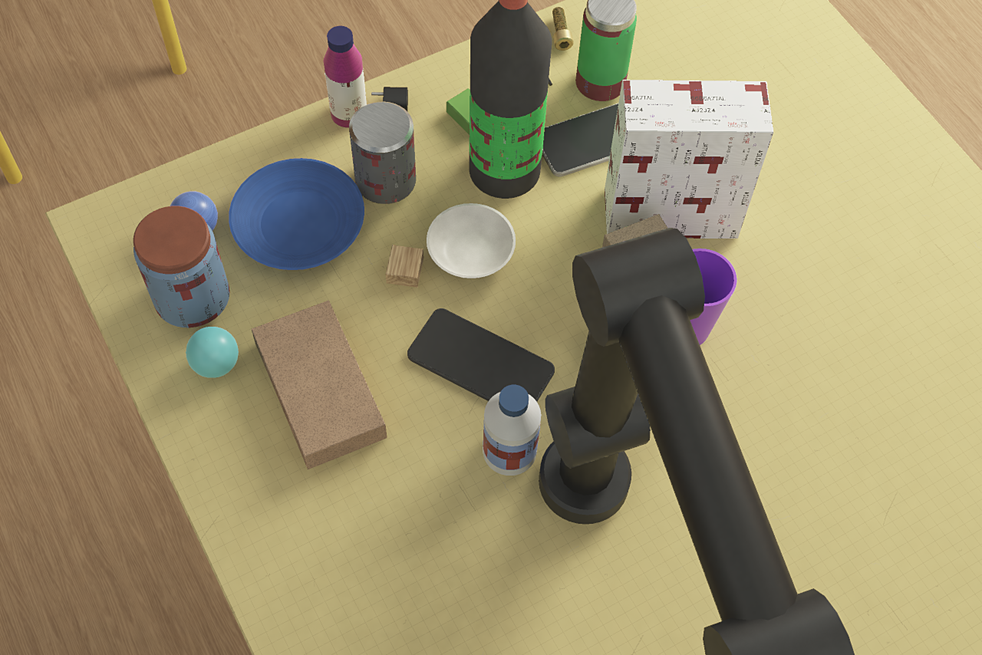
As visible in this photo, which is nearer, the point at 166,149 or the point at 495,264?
the point at 495,264

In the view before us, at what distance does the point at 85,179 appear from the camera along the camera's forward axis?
2409 mm

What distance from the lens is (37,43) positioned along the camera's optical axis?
2567mm

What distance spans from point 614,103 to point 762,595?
89.6 cm

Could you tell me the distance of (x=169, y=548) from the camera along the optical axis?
6.768 ft

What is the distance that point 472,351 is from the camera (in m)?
1.466

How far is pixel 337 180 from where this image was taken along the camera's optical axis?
1566 mm

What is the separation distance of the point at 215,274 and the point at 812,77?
806 mm

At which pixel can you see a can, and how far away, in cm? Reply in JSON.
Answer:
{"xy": [383, 152], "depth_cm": 147.9}

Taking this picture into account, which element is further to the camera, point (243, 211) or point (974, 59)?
point (974, 59)

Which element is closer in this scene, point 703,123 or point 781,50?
point 703,123

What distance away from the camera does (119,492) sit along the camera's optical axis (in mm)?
2108

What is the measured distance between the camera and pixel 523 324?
1494 millimetres

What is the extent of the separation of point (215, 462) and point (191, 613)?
69.8cm

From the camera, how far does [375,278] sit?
152.1 cm

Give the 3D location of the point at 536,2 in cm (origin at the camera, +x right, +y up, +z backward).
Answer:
(9.3, 66.0, -264.6)

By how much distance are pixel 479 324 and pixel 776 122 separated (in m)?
0.478

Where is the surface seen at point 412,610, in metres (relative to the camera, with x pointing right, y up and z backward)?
(-0.080, -0.289, -1.327)

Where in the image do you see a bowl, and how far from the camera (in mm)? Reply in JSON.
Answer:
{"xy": [471, 241], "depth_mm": 1544}
